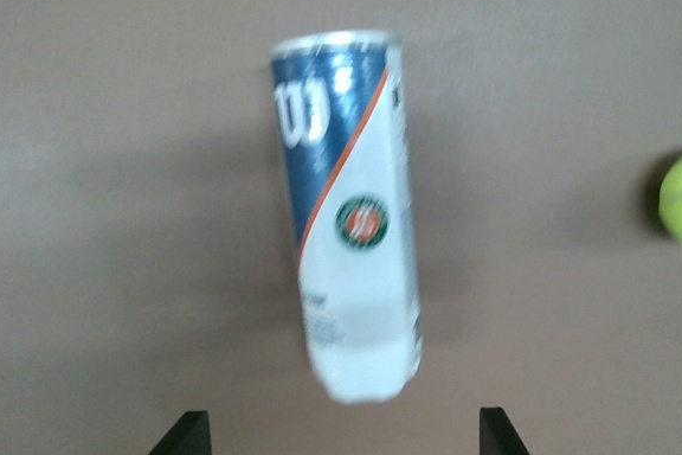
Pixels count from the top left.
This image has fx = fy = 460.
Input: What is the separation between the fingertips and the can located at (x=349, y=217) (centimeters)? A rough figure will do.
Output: 12 cm
